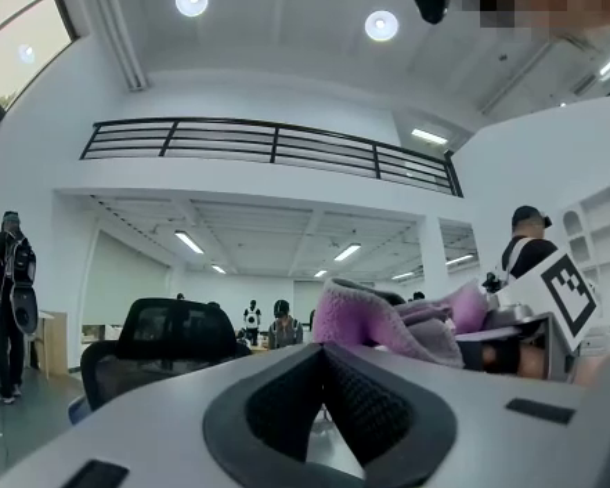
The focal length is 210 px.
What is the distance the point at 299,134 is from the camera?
256.8cm

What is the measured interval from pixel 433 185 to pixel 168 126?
3.85 metres

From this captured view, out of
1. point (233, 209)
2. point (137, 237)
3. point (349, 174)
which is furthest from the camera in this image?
point (137, 237)

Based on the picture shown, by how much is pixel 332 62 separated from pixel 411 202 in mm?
2649

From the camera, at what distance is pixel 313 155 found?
251.4 cm

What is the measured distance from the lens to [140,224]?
3.31 meters

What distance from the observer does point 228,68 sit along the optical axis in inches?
107.21

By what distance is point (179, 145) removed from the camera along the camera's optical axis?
7.632ft

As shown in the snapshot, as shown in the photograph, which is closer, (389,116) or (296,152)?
(296,152)

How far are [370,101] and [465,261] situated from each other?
150.23 inches

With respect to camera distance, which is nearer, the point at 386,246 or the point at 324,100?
the point at 324,100

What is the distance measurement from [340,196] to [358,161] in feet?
2.60

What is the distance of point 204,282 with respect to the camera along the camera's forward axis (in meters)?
5.10

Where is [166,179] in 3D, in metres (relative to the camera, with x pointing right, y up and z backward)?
(-1.470, 0.688, -1.975)

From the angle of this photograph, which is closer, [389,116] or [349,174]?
[349,174]

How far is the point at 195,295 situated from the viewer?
497.4cm

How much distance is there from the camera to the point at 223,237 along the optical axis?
3648 mm

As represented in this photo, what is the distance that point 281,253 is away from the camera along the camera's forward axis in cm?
421.1

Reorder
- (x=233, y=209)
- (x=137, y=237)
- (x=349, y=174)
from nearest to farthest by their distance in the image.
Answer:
(x=349, y=174) → (x=233, y=209) → (x=137, y=237)

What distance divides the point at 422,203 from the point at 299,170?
5.031 ft

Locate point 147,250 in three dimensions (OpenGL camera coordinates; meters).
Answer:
(-3.458, -0.134, -4.040)

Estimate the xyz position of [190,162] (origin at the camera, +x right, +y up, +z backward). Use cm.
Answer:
(-124.7, 88.0, -205.5)

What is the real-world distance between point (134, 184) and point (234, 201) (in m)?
1.14
